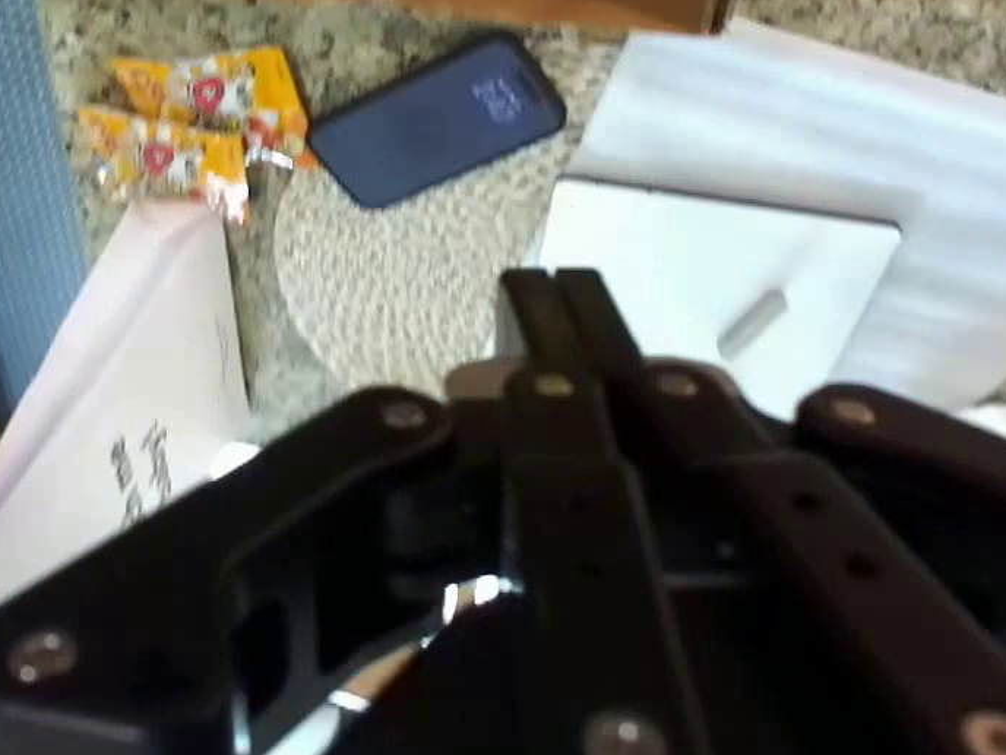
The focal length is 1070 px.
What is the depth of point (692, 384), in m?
0.130
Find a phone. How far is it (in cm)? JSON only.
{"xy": [435, 122], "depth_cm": 62.8}
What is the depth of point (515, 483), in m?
0.102
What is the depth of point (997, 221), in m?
0.602
